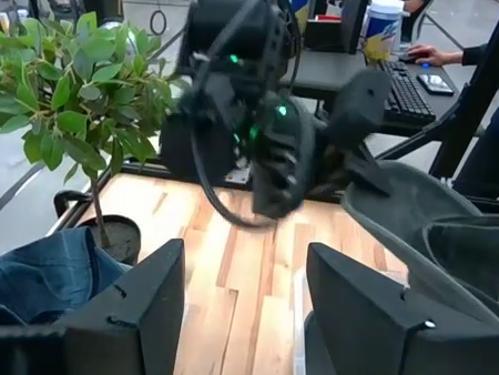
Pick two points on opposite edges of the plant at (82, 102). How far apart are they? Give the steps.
Real span ≈ 20.0 cm
Edge pixels: (27, 157), (150, 37)
Span in pixels = √((150 - 27)² + (157 - 37)²) = 172 px
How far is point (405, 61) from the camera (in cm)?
126.0
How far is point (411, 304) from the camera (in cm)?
6.8
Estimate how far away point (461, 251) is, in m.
0.349
